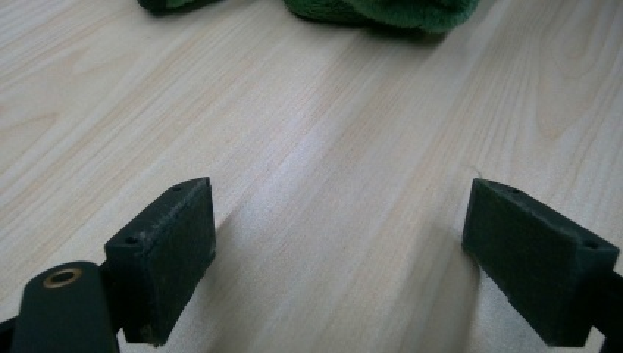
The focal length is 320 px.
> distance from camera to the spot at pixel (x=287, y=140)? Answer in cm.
Approx. 12.0 cm.
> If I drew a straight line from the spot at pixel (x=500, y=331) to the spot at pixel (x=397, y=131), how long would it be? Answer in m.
Approx. 0.072 m.
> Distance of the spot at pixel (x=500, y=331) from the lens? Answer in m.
Approx. 0.089 m.
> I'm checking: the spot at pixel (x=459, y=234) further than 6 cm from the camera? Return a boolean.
True
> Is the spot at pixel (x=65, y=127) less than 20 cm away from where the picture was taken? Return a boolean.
True
